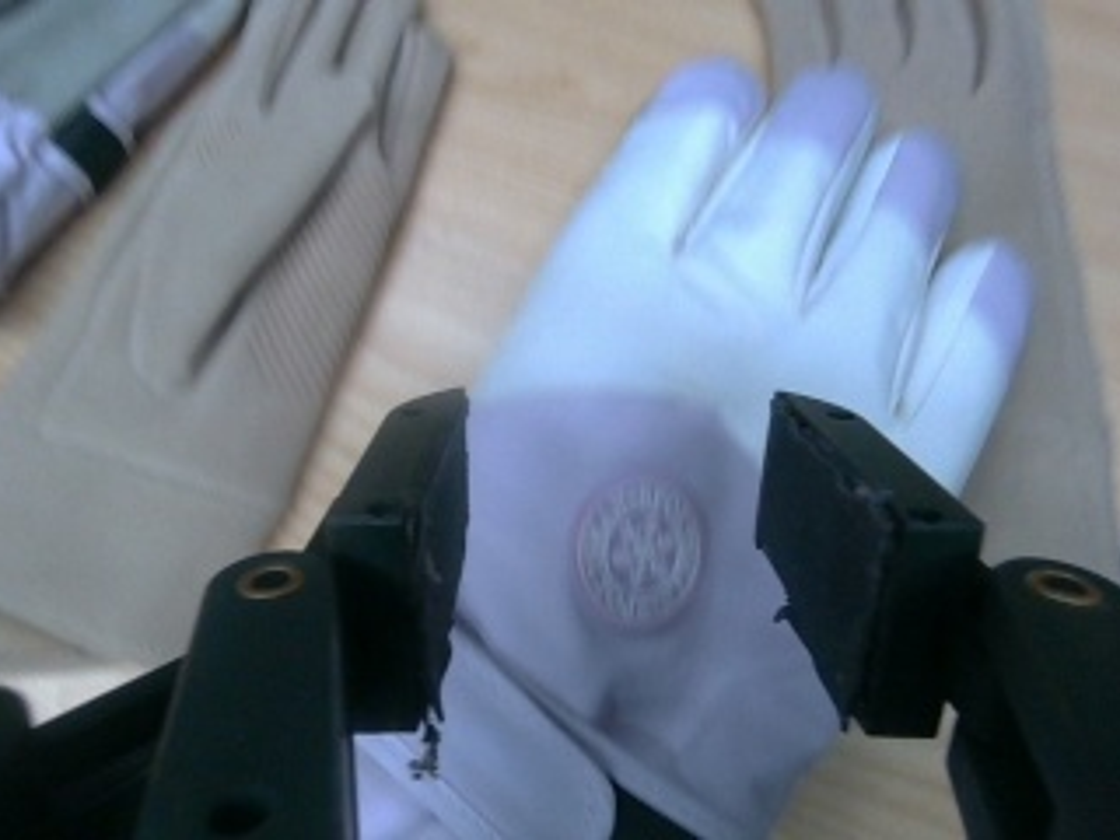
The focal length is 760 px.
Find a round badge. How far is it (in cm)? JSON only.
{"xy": [638, 523], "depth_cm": 14.6}
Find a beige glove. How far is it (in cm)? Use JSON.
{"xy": [124, 488], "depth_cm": 20.0}
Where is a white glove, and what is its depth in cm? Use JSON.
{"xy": [736, 288], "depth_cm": 16.0}
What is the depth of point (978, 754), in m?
0.06
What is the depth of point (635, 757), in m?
0.14
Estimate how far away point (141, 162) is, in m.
0.24
